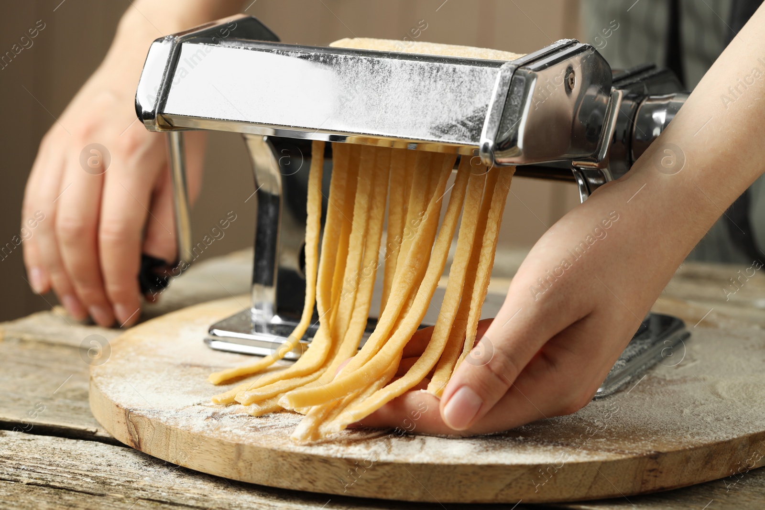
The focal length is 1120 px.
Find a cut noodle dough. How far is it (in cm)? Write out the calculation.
Location: (399, 277)
Edges: (301, 439), (494, 51)
Apparent size = √((494 - 301)² + (439 - 51)²) = 433 px
Real size ≈ 18.2 cm
Distance = focal length · real size / apparent size = 1120 · 18.2 / 433 = 47.1 cm
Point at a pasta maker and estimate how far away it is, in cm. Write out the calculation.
Location: (392, 111)
Edges: (143, 122), (652, 137)
Apparent size = √((652 - 143)² + (137 - 122)²) = 509 px
Real size ≈ 20.6 cm
Distance = focal length · real size / apparent size = 1120 · 20.6 / 509 = 45.3 cm
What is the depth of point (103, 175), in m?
0.599
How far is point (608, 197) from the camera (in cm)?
41.8
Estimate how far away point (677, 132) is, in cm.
43.5
